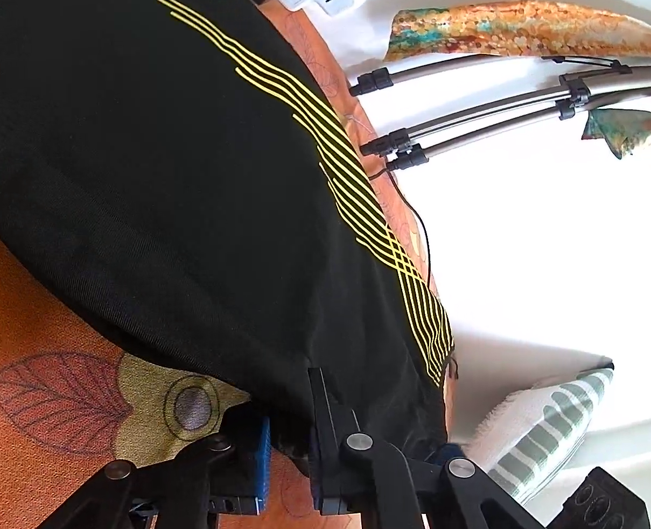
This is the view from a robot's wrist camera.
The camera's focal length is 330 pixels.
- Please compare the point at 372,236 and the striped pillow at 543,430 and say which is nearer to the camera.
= point at 372,236
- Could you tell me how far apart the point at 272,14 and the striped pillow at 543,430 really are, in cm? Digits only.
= 80.8
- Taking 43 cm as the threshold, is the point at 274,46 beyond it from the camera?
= No.
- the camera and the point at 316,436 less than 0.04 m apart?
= No.
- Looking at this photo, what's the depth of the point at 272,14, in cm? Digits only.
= 23.4
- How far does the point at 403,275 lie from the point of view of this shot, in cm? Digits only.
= 29.3
